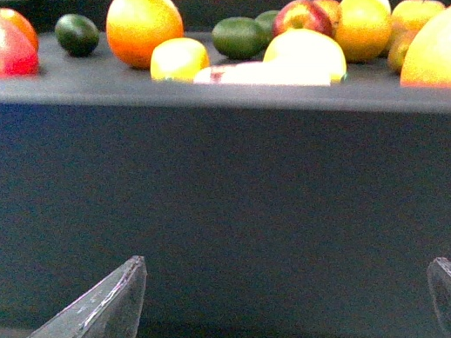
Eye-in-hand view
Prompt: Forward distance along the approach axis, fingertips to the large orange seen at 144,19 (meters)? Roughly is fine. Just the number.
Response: 0.41

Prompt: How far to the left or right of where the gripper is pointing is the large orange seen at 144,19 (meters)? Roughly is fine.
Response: left: 0.15

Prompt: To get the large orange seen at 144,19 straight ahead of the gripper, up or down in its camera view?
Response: up

